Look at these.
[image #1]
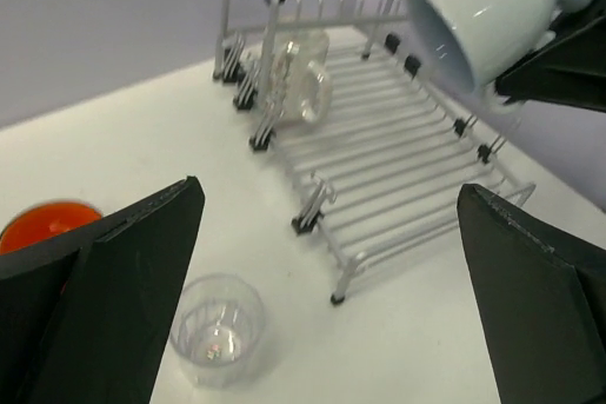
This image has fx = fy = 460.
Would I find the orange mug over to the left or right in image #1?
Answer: left
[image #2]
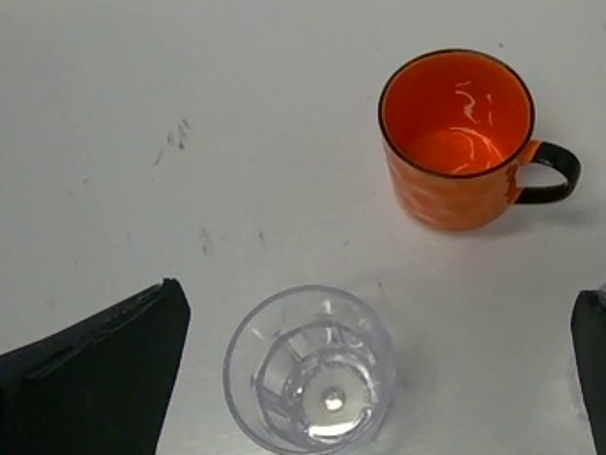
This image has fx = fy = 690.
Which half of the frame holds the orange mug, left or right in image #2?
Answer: right
